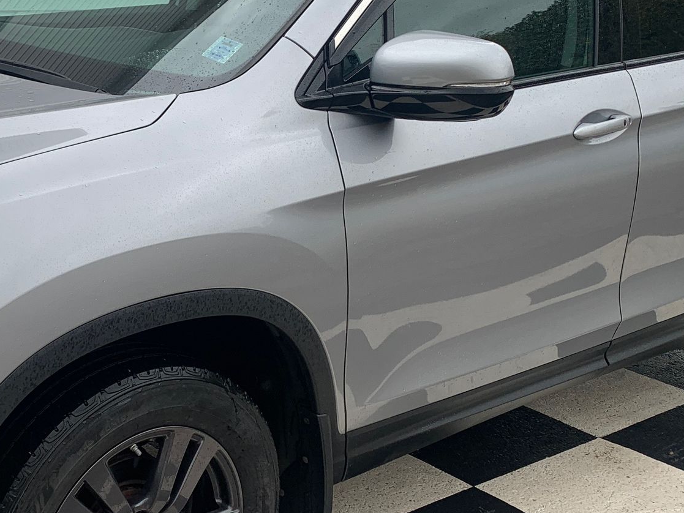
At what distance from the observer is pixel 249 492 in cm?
224

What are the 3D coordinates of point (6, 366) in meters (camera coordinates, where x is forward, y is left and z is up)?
(1.77, 0.51, -0.17)

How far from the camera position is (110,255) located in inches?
74.2

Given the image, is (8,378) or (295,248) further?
(295,248)

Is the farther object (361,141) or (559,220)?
(559,220)

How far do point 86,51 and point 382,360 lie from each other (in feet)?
2.79

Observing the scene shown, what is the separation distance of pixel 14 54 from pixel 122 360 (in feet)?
2.55

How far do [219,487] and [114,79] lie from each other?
0.78m

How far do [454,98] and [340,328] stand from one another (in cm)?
48

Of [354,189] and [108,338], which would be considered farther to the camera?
[354,189]

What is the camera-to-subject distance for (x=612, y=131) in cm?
279

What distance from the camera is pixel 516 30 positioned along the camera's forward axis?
267 centimetres

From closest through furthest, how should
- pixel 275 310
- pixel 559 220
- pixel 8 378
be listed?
pixel 8 378 → pixel 275 310 → pixel 559 220

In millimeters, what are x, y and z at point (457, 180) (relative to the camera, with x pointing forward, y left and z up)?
(2442, -227, 153)

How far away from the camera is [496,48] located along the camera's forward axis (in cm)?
221

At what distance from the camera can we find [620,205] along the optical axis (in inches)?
112

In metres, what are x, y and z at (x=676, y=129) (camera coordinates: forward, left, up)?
(2.98, -0.80, 0.31)

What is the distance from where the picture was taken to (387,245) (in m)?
2.32

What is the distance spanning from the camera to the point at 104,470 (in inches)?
78.3

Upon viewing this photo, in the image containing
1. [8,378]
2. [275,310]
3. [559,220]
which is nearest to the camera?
[8,378]

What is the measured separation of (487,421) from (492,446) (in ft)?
0.57

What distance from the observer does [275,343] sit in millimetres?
2236

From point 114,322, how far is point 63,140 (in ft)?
1.02
